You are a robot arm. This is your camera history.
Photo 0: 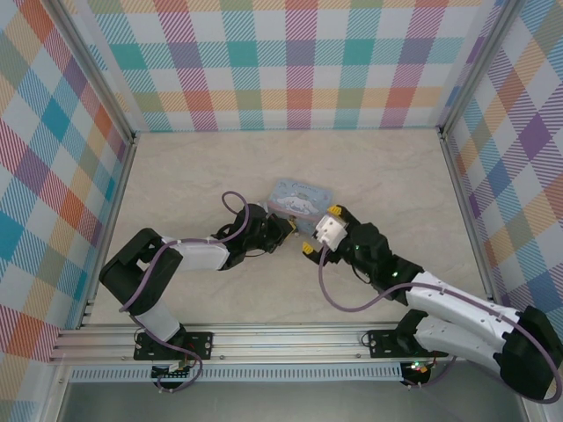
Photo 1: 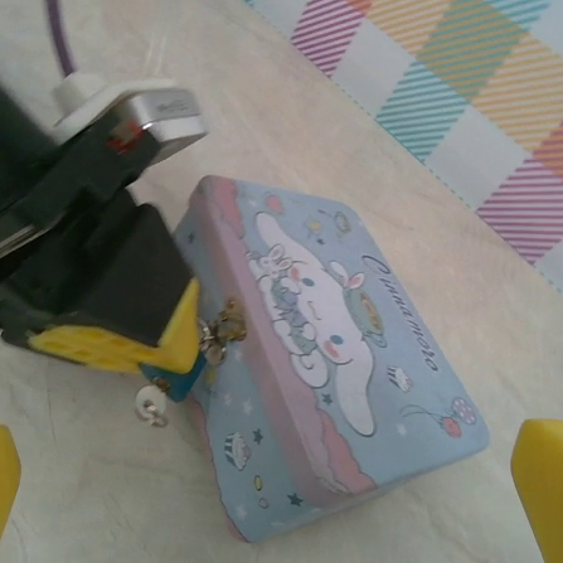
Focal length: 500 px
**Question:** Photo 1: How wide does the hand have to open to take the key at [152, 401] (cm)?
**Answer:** about 1.3 cm

